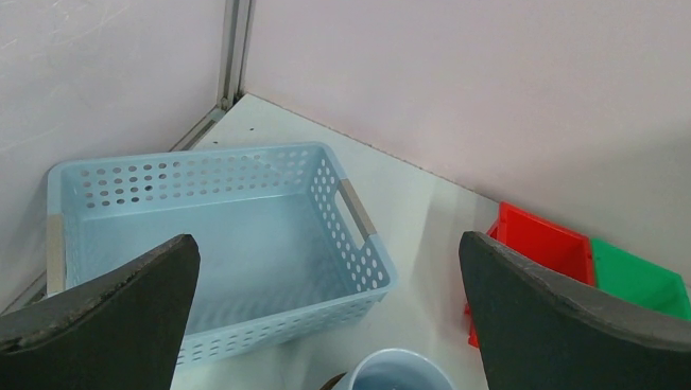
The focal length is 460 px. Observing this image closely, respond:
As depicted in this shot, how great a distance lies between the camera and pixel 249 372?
17.04 inches

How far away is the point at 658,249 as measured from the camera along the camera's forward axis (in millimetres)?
677

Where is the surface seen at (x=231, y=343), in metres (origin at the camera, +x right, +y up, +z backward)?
(-0.101, -0.132, -0.404)

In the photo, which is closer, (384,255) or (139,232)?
(384,255)

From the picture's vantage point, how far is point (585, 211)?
0.678m

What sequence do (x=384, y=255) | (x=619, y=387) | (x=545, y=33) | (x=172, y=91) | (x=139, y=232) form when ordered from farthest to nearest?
(x=172, y=91)
(x=545, y=33)
(x=139, y=232)
(x=384, y=255)
(x=619, y=387)

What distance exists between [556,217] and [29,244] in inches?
26.98

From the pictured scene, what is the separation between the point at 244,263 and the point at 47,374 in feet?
1.475

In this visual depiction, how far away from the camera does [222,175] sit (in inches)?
21.10

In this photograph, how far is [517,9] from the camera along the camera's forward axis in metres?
0.542

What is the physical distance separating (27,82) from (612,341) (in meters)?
0.432

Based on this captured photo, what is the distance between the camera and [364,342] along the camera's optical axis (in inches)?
19.23

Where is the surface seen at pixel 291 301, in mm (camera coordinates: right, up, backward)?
(-59, -116, -498)

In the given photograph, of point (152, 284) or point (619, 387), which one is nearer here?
point (619, 387)

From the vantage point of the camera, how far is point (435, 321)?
0.531 m

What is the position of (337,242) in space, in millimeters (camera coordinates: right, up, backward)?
(-10, -56, -543)

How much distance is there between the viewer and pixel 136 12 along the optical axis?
0.458 m

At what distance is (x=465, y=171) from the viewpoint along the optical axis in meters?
0.700

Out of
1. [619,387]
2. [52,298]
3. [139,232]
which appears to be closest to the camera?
[619,387]

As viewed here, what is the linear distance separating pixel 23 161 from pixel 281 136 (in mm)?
351

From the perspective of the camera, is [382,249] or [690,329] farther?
[382,249]

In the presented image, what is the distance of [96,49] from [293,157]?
24.1 cm

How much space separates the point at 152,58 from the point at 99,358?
50.5cm
